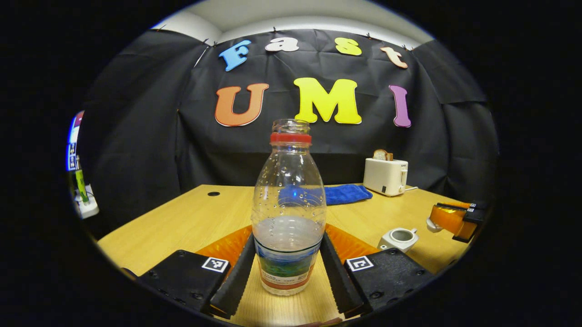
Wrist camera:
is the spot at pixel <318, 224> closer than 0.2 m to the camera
yes
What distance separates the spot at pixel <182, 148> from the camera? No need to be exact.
0.62 m
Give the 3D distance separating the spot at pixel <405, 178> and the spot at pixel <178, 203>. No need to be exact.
0.86 m
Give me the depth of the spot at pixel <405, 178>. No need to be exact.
0.46 m
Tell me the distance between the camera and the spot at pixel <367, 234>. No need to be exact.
0.25 m
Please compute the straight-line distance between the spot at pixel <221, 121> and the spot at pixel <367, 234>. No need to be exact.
0.77 m
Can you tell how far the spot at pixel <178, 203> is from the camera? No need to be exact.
0.36 m
